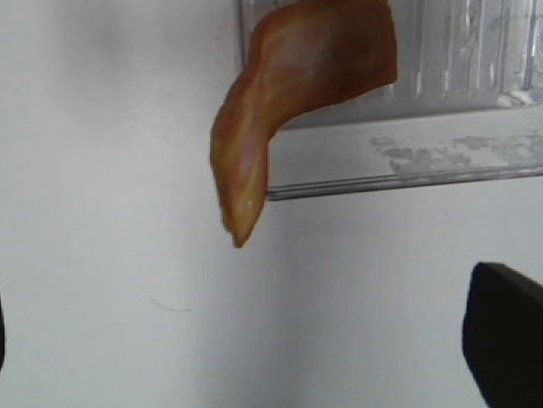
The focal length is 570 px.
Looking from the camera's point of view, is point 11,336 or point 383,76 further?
point 11,336

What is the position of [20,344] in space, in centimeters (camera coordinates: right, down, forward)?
(-11.6, 6.4, 26.6)

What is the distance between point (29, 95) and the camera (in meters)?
0.22

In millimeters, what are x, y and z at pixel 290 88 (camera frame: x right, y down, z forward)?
(7, -45, 220)

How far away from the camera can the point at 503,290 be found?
0.365 feet

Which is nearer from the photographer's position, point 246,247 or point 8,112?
point 8,112

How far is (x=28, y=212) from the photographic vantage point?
23.9 cm

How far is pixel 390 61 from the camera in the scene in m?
0.22

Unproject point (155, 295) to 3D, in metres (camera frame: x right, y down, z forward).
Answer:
(-0.052, 0.041, 0.263)

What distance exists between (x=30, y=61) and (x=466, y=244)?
20.0 cm

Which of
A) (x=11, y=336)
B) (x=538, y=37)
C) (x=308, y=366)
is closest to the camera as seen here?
(x=538, y=37)

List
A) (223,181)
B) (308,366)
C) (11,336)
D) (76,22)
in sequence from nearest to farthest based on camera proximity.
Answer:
(223,181) → (76,22) → (11,336) → (308,366)

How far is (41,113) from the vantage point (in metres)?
0.22

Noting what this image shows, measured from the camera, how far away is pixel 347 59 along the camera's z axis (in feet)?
0.72

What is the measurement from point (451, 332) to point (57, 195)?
0.19 metres

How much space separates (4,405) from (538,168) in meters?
0.26

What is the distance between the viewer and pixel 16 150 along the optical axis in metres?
0.23

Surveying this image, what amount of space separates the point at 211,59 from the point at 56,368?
164 mm

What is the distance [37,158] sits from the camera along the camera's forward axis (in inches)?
9.05

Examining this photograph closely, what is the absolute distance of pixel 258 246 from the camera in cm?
25.8

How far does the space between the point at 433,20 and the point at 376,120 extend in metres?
0.04

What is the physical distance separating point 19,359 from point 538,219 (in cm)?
24.4

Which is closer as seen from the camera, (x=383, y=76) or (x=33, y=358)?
(x=383, y=76)
